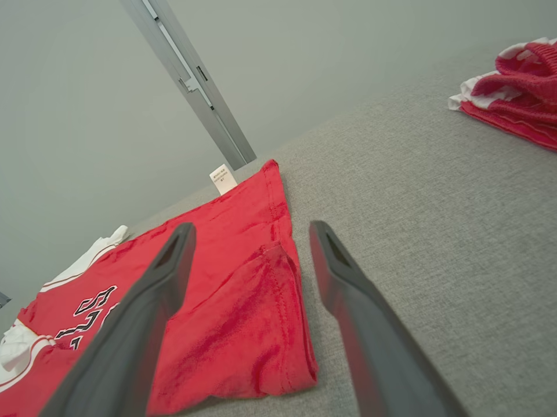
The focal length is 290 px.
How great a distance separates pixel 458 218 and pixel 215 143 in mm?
518

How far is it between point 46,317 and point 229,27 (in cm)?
54.9

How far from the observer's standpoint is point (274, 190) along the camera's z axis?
1.003 feet

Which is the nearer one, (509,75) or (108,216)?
(509,75)

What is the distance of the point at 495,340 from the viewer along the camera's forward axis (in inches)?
5.79

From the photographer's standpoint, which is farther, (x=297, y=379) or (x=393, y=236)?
(x=393, y=236)

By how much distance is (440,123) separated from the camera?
0.29 meters

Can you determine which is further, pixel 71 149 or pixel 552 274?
pixel 71 149

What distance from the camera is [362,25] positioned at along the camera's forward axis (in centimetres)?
52.0

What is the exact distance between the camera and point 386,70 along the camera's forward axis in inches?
22.51

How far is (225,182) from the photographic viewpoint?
37.5cm

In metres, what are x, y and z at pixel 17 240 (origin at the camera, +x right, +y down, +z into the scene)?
(-0.750, 0.094, 0.713)

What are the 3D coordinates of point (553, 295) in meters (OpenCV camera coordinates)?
(0.135, 0.043, 0.151)

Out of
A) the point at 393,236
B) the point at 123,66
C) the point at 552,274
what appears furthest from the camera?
the point at 123,66

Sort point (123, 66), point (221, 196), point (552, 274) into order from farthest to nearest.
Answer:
point (123, 66)
point (221, 196)
point (552, 274)

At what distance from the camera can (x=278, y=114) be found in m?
0.60

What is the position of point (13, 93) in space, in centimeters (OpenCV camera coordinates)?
(-53.6, -23.5, 49.3)

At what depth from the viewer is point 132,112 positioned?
551 millimetres

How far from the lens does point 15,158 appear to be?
571 mm

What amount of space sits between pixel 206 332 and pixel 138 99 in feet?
1.69

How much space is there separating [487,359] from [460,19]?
0.61 m

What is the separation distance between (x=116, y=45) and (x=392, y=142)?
505mm

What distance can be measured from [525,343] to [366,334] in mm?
123
